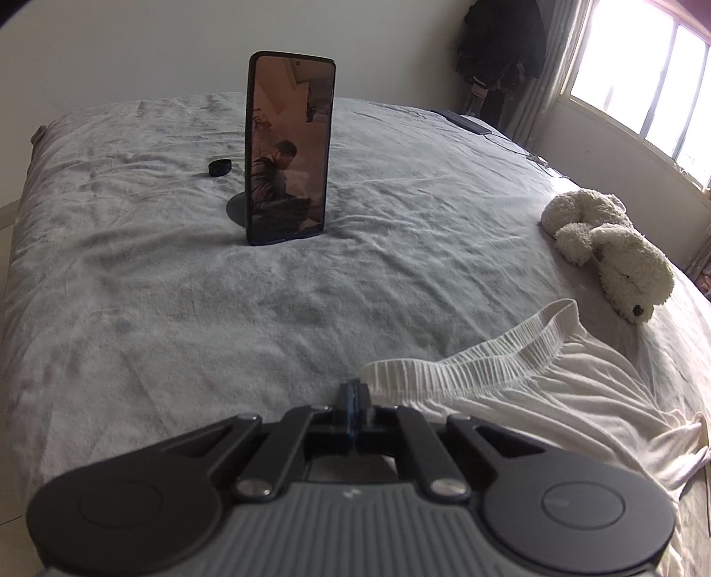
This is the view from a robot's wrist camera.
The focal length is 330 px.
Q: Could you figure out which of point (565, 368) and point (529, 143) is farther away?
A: point (529, 143)
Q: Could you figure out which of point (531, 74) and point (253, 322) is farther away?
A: point (531, 74)
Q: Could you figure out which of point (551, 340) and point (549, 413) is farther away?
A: point (551, 340)
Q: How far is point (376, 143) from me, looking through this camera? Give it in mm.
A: 562 mm
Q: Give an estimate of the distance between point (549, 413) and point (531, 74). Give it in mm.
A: 2464 mm
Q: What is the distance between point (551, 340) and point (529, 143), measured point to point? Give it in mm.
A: 2344 mm
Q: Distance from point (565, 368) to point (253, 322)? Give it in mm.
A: 230 mm
